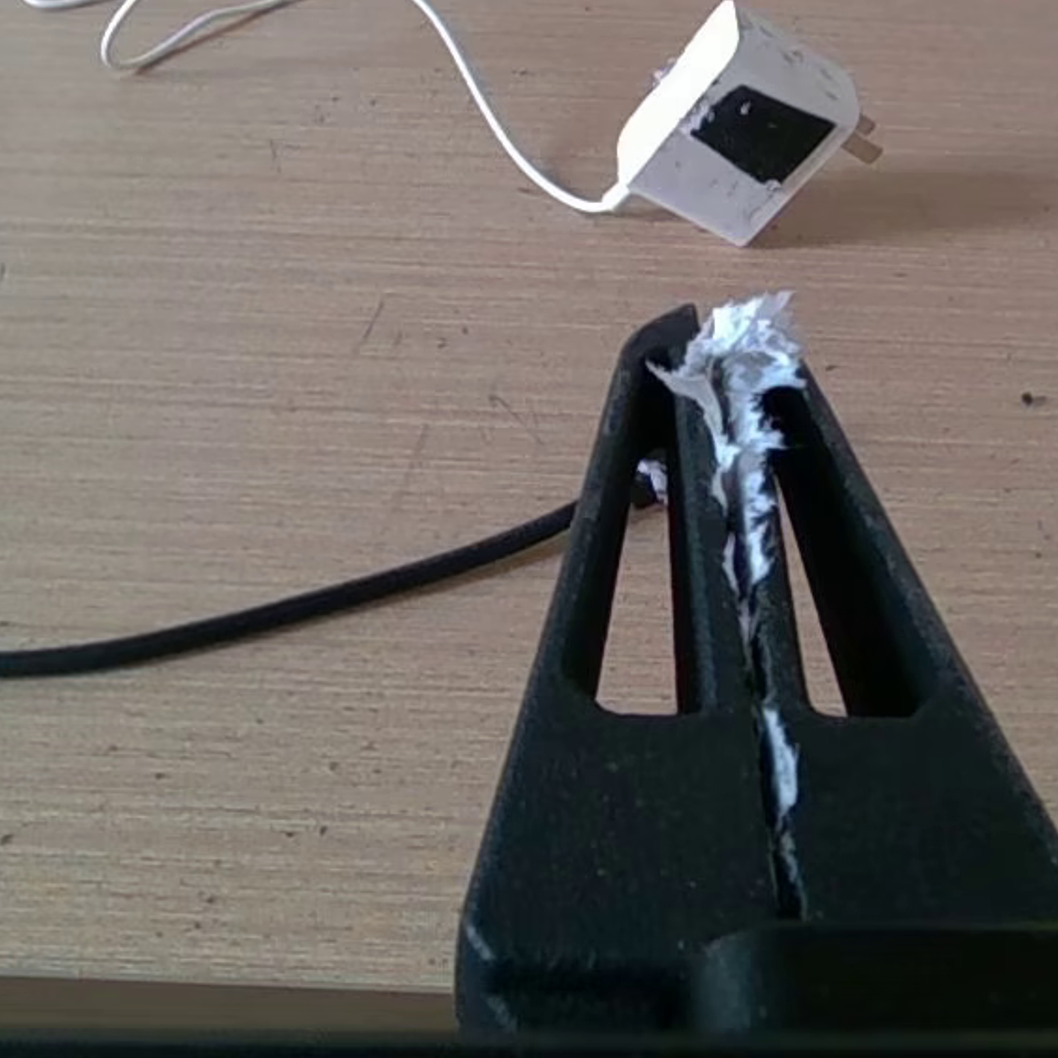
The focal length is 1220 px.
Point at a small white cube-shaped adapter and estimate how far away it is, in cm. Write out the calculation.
Location: (745, 117)
Edges: (689, 220), (815, 52)
Apparent span = √((815 − 689)² + (220 − 52)²) = 210 px
True span ≈ 6.0 cm
Distance from the camera = focal length × true span ÷ apparent span = 1220 × 6.0 ÷ 210 = 34.9 cm
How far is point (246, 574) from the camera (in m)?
0.283
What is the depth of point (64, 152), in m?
0.394
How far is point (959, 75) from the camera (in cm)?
44.6
